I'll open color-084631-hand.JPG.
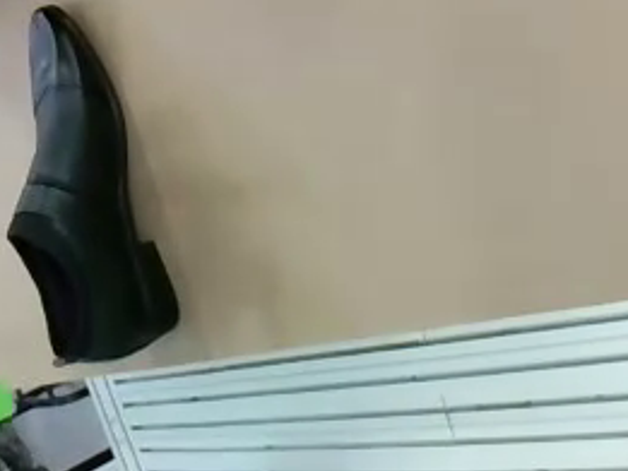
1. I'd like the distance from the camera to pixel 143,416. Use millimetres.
1000 mm, roughly.
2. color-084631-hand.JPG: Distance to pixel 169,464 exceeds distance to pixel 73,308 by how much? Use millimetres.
380 mm behind.
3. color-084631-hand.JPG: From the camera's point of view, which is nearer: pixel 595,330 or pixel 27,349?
The nearer one is pixel 595,330.
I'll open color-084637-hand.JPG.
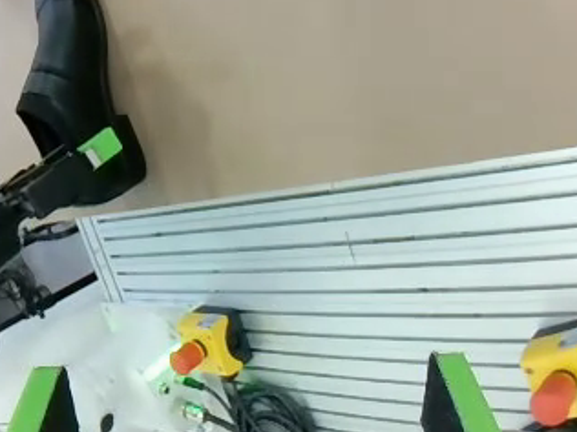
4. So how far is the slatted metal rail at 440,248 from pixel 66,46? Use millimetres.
Roughly 417 mm in a straight line.
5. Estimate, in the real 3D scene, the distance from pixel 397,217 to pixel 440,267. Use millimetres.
Around 68 mm.
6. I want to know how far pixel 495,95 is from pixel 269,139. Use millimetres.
It comes to 203 mm.
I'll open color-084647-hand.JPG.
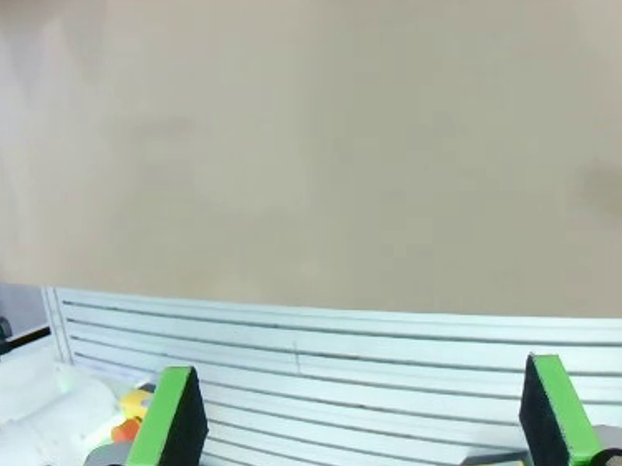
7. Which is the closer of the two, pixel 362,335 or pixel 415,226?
Pixel 415,226 is closer.
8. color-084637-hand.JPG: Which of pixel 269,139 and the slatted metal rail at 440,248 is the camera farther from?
The slatted metal rail at 440,248, by depth.
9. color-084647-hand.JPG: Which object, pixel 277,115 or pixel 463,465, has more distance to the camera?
Pixel 463,465 is further.
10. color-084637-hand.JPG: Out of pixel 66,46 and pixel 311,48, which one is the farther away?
Pixel 66,46, I'd say.
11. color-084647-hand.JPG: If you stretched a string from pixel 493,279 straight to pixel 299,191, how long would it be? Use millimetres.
About 161 mm apart.
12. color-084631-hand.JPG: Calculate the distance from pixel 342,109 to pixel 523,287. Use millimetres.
Best guess: 149 mm.
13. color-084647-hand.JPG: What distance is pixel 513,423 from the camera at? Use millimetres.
556 mm, roughly.
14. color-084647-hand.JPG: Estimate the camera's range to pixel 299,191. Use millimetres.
It's 461 mm away.
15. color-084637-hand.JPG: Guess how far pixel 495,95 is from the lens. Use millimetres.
The depth is 422 mm.
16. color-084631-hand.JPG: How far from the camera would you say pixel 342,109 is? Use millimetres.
Roughly 519 mm from the viewpoint.
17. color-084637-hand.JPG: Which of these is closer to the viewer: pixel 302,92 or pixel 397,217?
That would be pixel 302,92.
